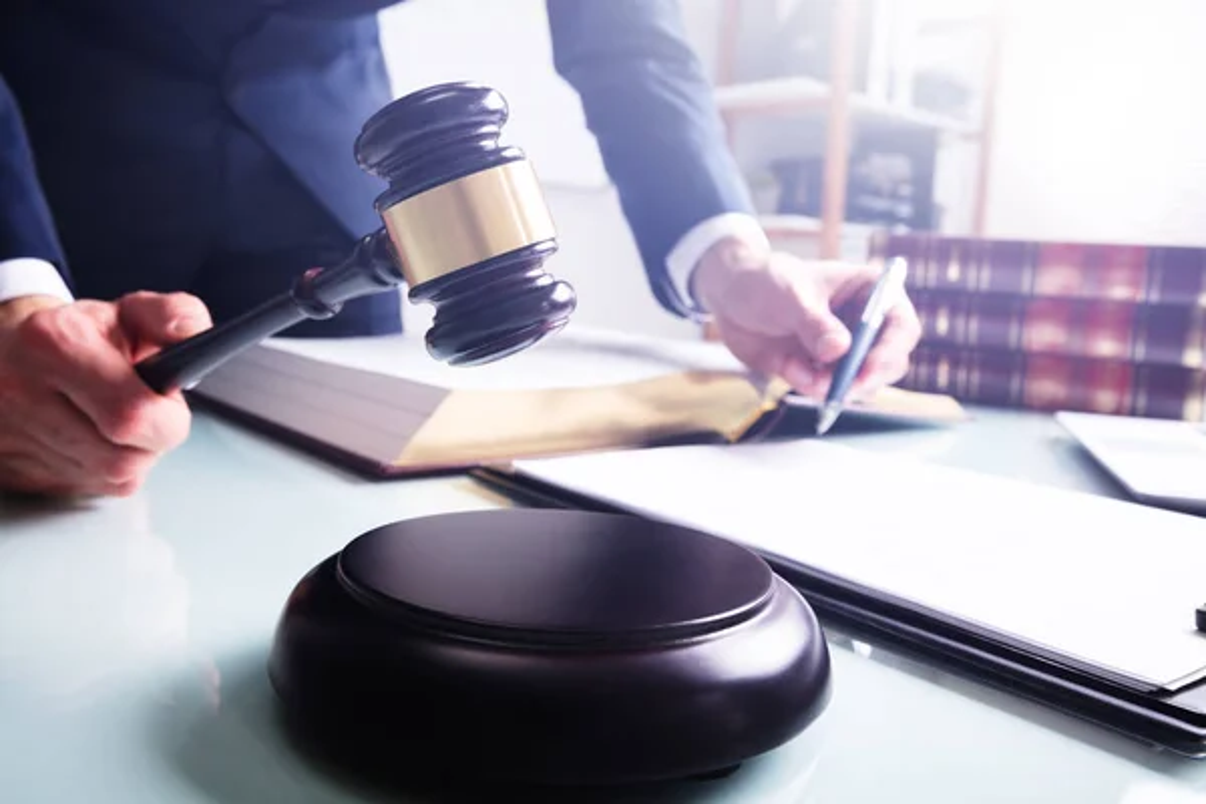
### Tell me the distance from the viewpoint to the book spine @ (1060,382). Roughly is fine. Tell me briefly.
Around 828 mm.

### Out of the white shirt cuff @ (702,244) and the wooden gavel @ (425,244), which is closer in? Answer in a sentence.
The wooden gavel is closer to the camera.

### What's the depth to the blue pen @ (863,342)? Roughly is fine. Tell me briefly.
667 mm.

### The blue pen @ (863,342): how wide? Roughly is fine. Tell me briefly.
9 mm wide.

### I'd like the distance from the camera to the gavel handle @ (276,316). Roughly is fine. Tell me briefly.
Maybe 487 mm.

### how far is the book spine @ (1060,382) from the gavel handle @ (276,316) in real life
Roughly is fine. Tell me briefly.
approx 494 mm

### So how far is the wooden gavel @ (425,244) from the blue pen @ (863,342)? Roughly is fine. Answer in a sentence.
It comes to 287 mm.

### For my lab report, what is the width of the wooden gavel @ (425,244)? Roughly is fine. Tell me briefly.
roughly 77 mm

